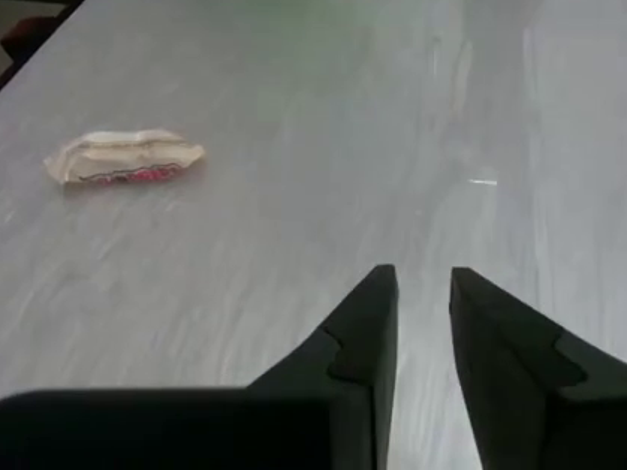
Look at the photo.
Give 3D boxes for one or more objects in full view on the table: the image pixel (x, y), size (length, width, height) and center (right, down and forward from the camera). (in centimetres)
- white candy wrapper: [106, 157]; [8.0, 2.2, 2.1]; [-9.8, -4.0, 27.5] cm

